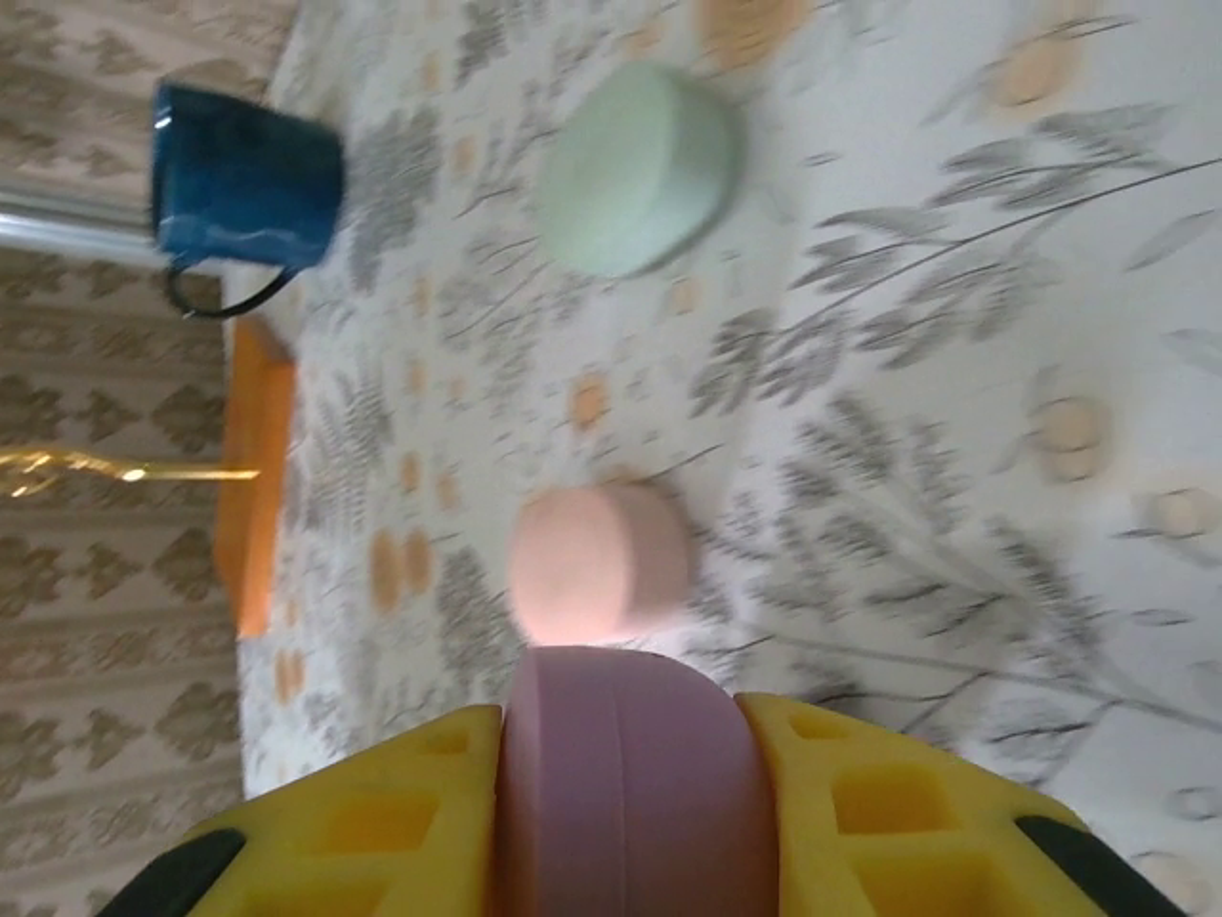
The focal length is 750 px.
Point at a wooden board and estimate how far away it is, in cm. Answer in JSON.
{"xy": [260, 371], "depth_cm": 49.5}
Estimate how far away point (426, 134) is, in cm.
32.3
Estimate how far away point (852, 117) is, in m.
0.153
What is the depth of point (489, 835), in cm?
7.2
